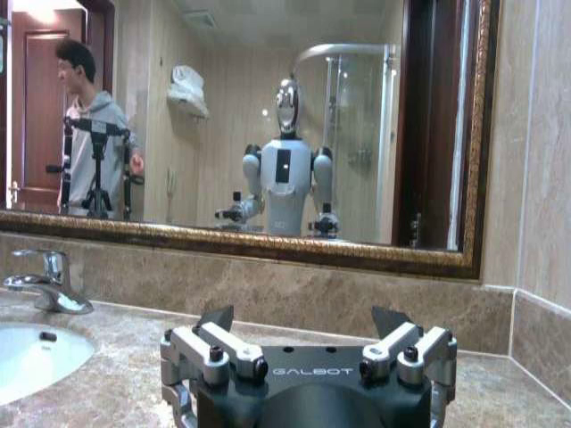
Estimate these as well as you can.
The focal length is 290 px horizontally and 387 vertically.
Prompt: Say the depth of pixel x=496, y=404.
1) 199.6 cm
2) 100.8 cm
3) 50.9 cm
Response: 3

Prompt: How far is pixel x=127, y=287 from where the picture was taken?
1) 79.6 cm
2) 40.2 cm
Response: 1

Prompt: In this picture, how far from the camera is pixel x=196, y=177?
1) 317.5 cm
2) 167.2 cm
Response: 1

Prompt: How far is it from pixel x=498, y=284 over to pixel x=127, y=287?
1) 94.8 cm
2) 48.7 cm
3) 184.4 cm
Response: 1

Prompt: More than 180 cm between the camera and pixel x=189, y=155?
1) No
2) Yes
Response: 2

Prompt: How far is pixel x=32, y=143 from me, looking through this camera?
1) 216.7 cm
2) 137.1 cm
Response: 1

